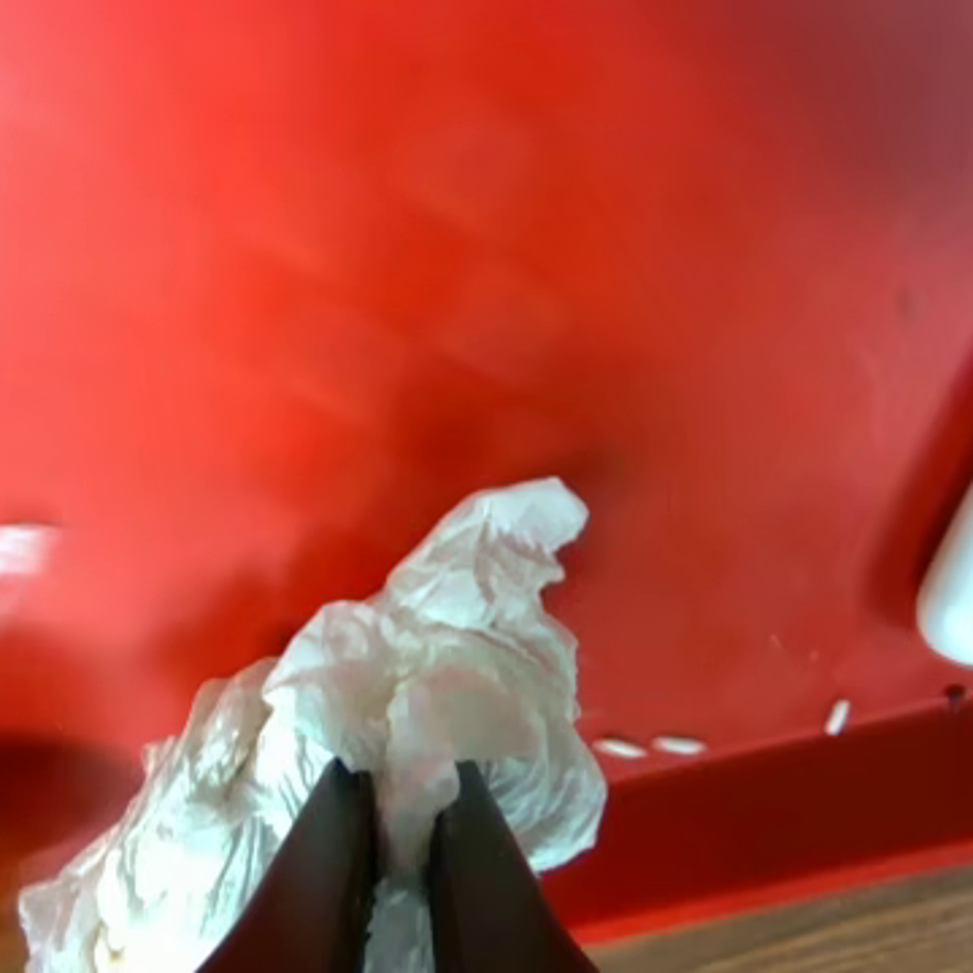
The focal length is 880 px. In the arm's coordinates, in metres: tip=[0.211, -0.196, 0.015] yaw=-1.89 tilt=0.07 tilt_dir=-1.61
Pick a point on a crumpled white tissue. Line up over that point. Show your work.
Crumpled white tissue: pixel (409, 674)
Where the gripper would land: (391, 669)
Error right in the picture: about 0.002 m
Error up in the picture: about 0.014 m
Picture right, in the arm's axes = (cos(yaw), sin(yaw)) = (cos(-1.89), sin(-1.89)) = (-0.314, -0.949)
Picture up, in the arm's axes = (-sin(yaw), cos(yaw)) = (0.949, -0.314)
Move = error right * picture right + error up * picture up = 0.002 * (-0.314, -0.949) + 0.014 * (0.949, -0.314) = (0.013, -0.006) m
Target = tip + move = (0.211, -0.196) + (0.013, -0.006) = (0.224, -0.202) m
Distance to move = sqrt(0.013^2 + (-0.006)^2) = 0.014 m
Lined up before moving (within 0.02 m)? 0.014 < 0.02, so yes
